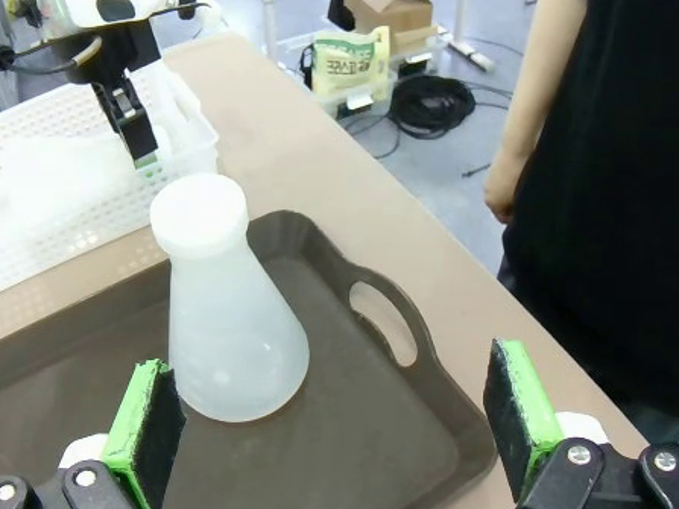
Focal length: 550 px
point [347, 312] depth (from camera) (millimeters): 441
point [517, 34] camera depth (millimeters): 2523
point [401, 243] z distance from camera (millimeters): 492
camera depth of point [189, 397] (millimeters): 371
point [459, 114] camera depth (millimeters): 2000
